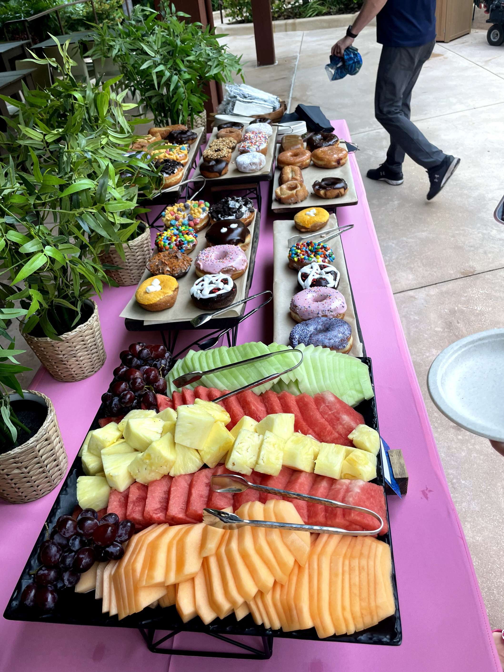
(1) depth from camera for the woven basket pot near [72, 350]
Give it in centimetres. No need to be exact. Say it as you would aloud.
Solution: one hundred twenty centimetres
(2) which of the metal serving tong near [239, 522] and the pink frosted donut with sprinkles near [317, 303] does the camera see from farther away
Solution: the pink frosted donut with sprinkles
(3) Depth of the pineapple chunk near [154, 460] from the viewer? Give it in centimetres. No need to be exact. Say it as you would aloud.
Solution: ninety centimetres
